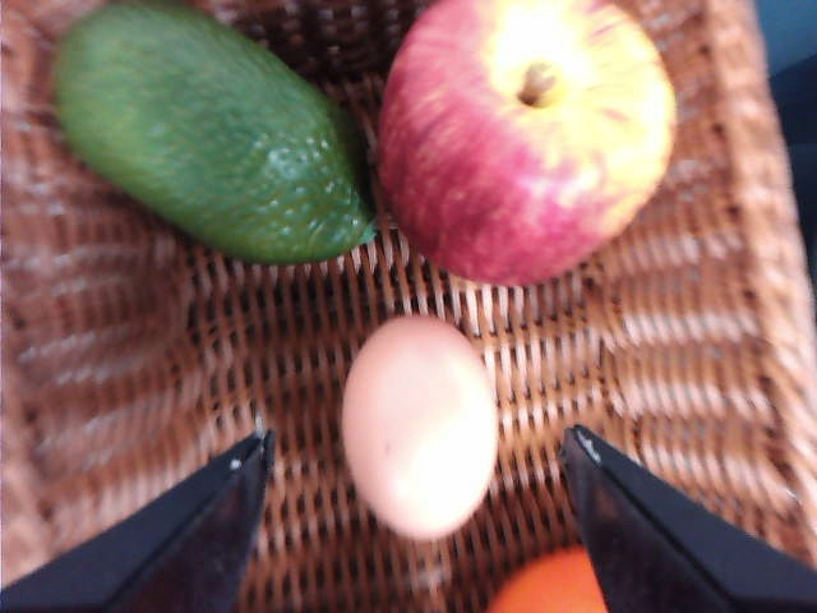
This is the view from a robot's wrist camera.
Operator: If the apple shifted slightly right in the frame, would the horizontal distance between the apple and the avocado shrink?
Robot: no
Operator: Which side of the avocado do I nudge, left or right, so it ends up farther from the middle of the image?
Robot: right
